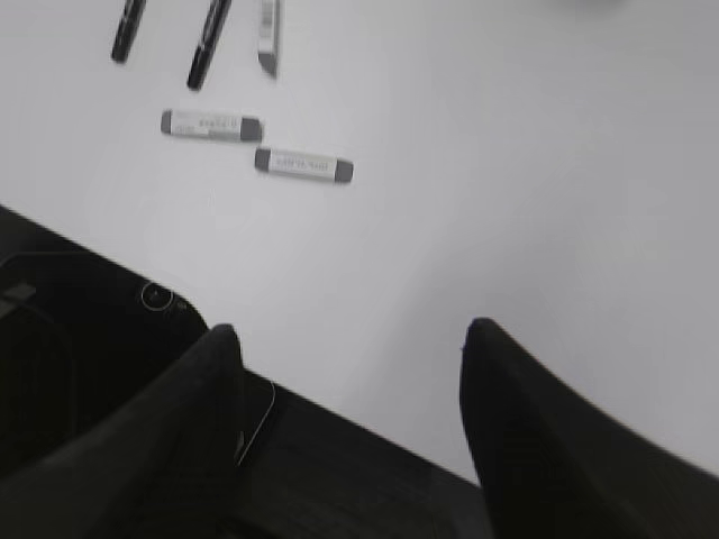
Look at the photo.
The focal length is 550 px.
To come at the eraser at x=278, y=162 from its side facing away from the gripper, should you approach it from its left or right, in the camera's view?
Answer: left
Judging by the camera image, is 'the gripper is not to the left of the eraser' false or true?
Answer: true
